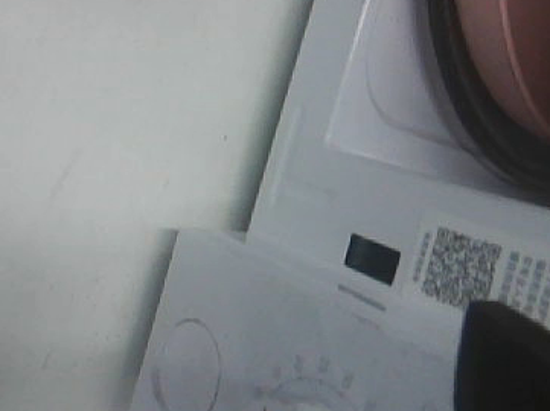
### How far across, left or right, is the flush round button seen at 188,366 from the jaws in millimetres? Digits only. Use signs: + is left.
-10

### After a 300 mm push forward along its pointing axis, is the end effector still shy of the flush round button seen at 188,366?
No

